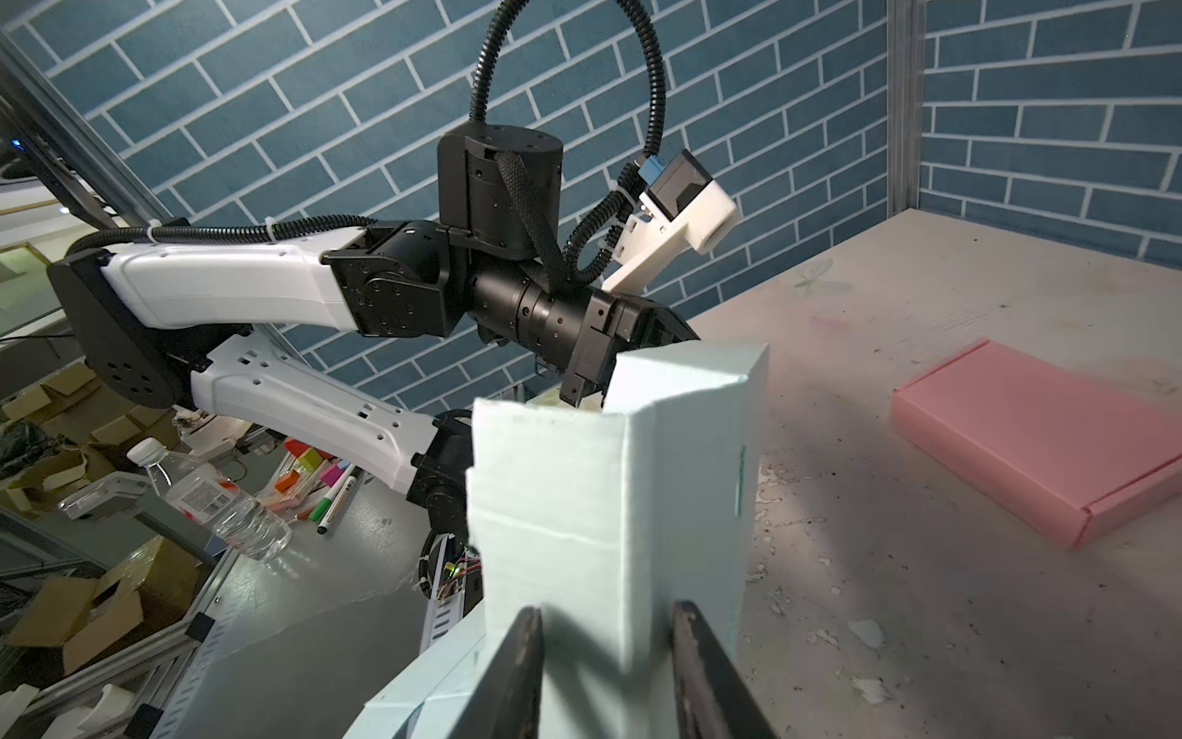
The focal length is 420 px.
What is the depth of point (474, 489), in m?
0.09
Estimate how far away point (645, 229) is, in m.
0.27
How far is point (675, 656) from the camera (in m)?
0.09
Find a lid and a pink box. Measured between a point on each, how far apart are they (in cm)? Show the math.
Lid: pixel (149, 450), depth: about 55.8 cm
Pink box: pixel (1065, 448), depth: about 30.1 cm
Gap in the image plane: about 94.3 cm
Depth gap = 55.8 - 30.1 = 25.7 cm
Distance = sqrt(gap in the image plane^2 + depth gap^2) = sqrt(94.3^2 + 25.7^2) = 97.7 cm
